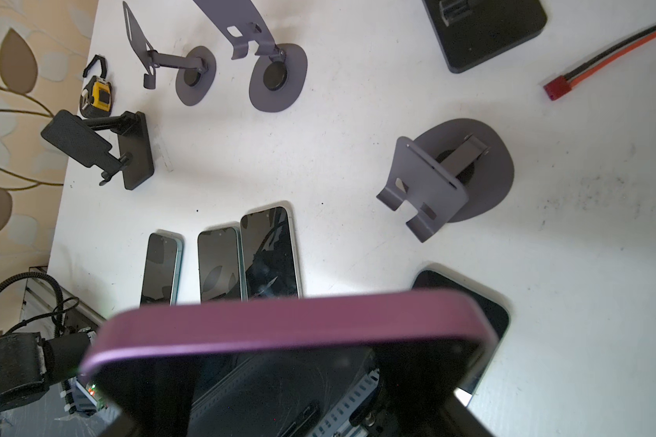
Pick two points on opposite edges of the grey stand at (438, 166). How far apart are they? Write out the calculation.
Real size ≈ 8.1 cm
Edges: (423, 134), (464, 219)
Apparent size = √((464 − 423)² + (219 − 134)²) = 94 px
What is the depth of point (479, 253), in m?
0.218
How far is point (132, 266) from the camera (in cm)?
43.4
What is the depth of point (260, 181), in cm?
32.8
